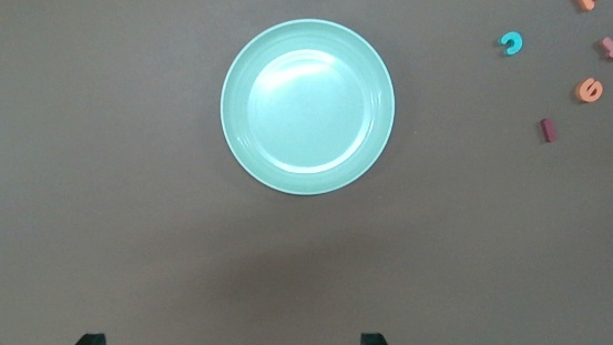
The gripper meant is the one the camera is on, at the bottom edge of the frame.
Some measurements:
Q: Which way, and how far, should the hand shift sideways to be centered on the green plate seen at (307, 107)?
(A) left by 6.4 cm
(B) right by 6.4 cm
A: (B)
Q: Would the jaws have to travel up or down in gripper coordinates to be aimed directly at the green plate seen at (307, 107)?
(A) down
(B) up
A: (B)
